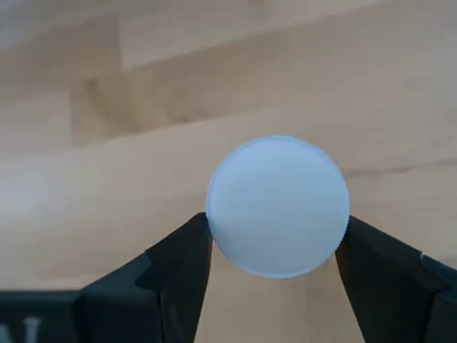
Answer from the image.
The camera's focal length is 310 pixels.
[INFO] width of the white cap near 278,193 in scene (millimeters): 43
